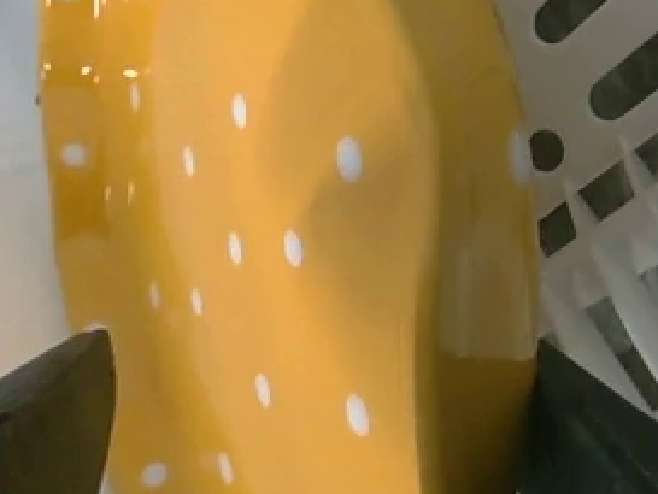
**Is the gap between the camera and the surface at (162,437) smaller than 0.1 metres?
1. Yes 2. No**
2.

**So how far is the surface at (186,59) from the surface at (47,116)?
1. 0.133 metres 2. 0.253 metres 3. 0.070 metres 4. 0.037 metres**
3.

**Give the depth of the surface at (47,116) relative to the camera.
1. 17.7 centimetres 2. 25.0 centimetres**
2.

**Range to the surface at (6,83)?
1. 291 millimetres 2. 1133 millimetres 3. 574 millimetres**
1.

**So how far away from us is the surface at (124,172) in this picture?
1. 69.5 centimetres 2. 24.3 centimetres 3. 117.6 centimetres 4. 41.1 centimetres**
2.

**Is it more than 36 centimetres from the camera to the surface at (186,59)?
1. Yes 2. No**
2.

